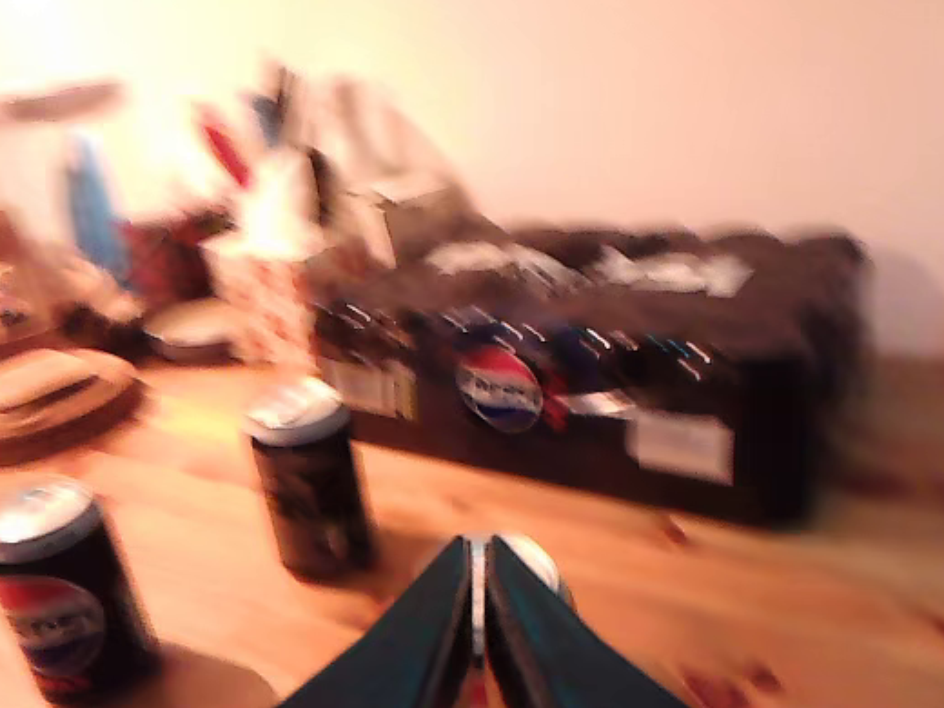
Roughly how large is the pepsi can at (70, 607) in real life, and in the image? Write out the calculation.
Actual size ~ 12.2 cm
Endpoints: (22, 490), (108, 696)
Size in the image = sqrt((108 - 22)**2 + (696 - 490)**2) = 223 px
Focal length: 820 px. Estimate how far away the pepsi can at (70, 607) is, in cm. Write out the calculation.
Distance = focal length * actual size / size in the image = 820 * 12.2 / 223 = 44.9 cm
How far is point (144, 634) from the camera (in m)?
0.469
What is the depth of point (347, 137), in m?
0.824
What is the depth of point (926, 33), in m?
0.587
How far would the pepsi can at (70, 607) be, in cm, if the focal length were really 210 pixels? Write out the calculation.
Distance = focal length * actual size / size in the image = 210 * 12.2 / 223 = 11.5 cm
